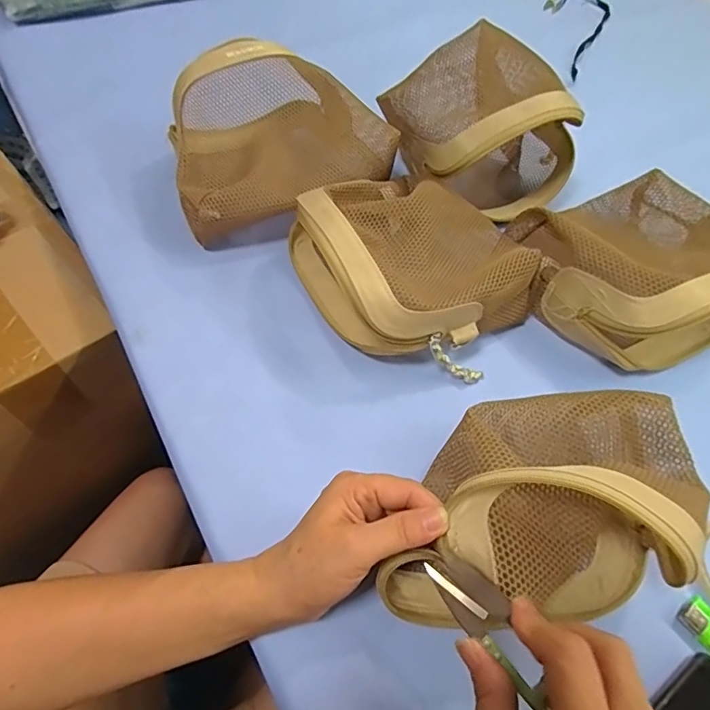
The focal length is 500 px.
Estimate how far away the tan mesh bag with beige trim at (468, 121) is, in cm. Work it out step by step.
Opposite edges: (429, 55), (548, 203)
True span: about 20.4 cm
Span in the image = sqrt((548 - 429)^2 + (203 - 55)^2) = 190 px
Depth = focal length * true span / span in the image = 500 * 20.4 / 190 = 53.7 cm
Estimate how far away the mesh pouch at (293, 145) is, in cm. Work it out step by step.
Opposite edges: (185, 218), (398, 131)
True span: about 23.7 cm
Span in the image = sqrt((398 - 185)^2 + (218 - 131)^2) = 230 px
Depth = focal length * true span / span in the image = 500 * 23.7 / 230 = 51.5 cm
